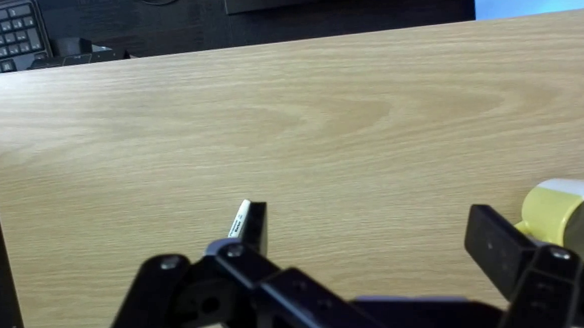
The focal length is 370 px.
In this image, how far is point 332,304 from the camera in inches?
3.32

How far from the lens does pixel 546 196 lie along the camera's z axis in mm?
389

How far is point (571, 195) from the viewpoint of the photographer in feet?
1.147

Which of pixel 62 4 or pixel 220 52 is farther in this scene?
pixel 62 4

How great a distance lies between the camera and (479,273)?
45.2cm

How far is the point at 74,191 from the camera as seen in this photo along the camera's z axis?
473mm

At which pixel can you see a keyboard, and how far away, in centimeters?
[9,36], 62.9 centimeters

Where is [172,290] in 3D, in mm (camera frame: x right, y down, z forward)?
(-31, 33, 96)

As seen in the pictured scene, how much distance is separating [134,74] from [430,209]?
15.35 inches

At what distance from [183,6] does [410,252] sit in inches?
44.72

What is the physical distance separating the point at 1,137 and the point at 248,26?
90.4 centimetres

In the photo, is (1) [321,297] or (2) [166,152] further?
(2) [166,152]

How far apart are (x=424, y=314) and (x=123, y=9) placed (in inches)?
56.29

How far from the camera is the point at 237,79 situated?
0.439 m

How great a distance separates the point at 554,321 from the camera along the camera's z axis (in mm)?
77

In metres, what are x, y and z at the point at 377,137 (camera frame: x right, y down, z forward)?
(0.102, -0.032, 0.436)

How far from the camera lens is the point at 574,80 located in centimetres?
41.0

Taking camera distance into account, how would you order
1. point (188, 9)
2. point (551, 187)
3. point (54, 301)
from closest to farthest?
point (551, 187) → point (54, 301) → point (188, 9)
